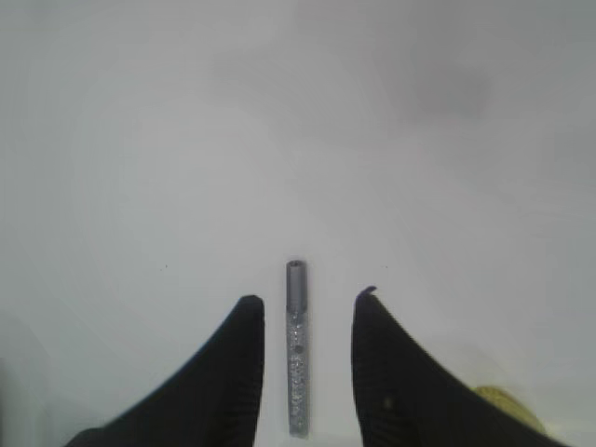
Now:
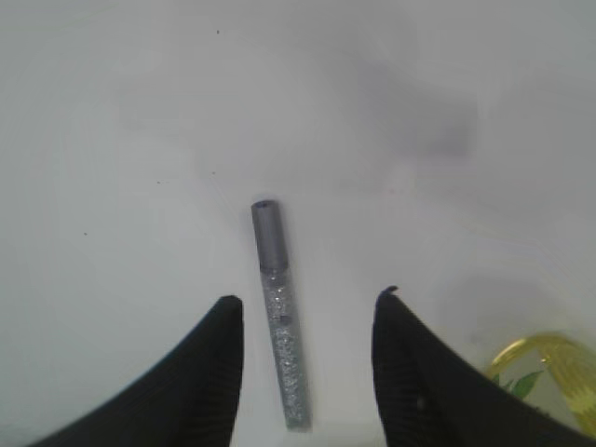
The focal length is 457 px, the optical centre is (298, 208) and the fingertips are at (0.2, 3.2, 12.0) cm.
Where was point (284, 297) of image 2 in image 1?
[301, 332]
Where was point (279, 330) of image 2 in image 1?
[294, 356]
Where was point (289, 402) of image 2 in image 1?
[293, 412]
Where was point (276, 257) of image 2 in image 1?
[299, 302]
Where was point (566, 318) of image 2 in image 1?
[503, 376]
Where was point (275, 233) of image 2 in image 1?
[300, 285]
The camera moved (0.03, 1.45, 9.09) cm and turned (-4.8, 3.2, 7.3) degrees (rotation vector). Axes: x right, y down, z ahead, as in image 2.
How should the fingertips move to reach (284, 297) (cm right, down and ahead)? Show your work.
Same point in image 1: (301, 332)
Lens distortion: small
Without the rotation = (301, 332) rotated by (4.8, -3.2, -7.3) degrees = (289, 292)
Disparity in x = 289 - 284 = 5 px, too small to triangulate
Estimated depth ≈ 21.9 cm
Right of the camera = (x - centre x) · depth / focal length = (284 - 298) · 21.9 / 457 = -0.7 cm
Down from the camera = (y - centre y) · depth / focal length = (297 - 208) · 21.9 / 457 = 4.3 cm
Offset = (right, down, depth) - fingertips = (-0.7, 4.3, 21.9) - (0.2, 3.2, 12.0) = (-0.9, 1.1, 9.9) cm
Between the fingers? no
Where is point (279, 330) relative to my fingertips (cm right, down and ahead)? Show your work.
Same point in image 1: (294, 356)
Lens distortion: small
Without the rotation = (294, 356) rotated by (4.8, -3.2, -7.3) degrees = (285, 316)
Disparity in y = 316 - 330 = -14 px
Pixels from centre = 316 - 208 = 108 px
Depth = (focal length · move down - pixels from centre · move ahead) / disparity = (457 · 1.45 - 108 · 9.09) / (-14) = (662.65 - 981.72) / (-14) = -319.07 / (-14) = 22.8 cm
Right of the camera = (x - centre x) · depth / focal length = (279 - 298) · 22.8 / 457 = -0.9 cm
Down from the camera = (y - centre y) · depth / focal length = (330 - 208) · 22.8 / 457 = 6.1 cm
Offset = (right, down, depth) - fingertips = (-0.9, 6.1, 22.8) - (0.2, 3.2, 12.0) = (-1.1, 2.9, 10.8) cm
Between the fingers? no
